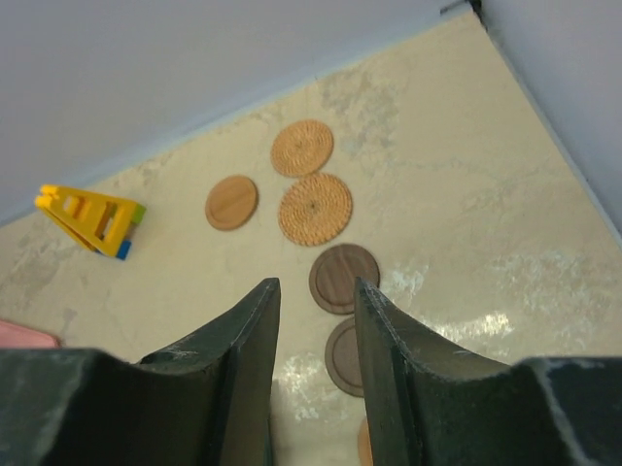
What is the depth value of the spot at [535, 328]? Reply in plain English. -> The depth is 39.0 centimeters.
Work out how far the spot at [328, 410] is from the camera's viewpoint. Reply in plain English. -> It's roughly 43.2 centimeters from the lens.
How far off is the spot at [122, 288] from whoever took this picture? Reply in plain English. -> The spot at [122, 288] sits about 60.3 centimeters away.
What's the camera depth reading for the spot at [556, 283]? Reply in plain English. -> Roughly 39.7 centimeters.
how much further back is the spot at [229, 109] compared to the spot at [462, 31]
Reply in plain English. -> 11.4 centimeters farther.
Estimate the distance between the camera and the spot at [508, 330]. Reply in plain English. -> Maybe 39.8 centimeters.
What's the distance between the spot at [328, 410] and the spot at [508, 330]? Reply in plain English. -> Estimated: 21.5 centimeters.
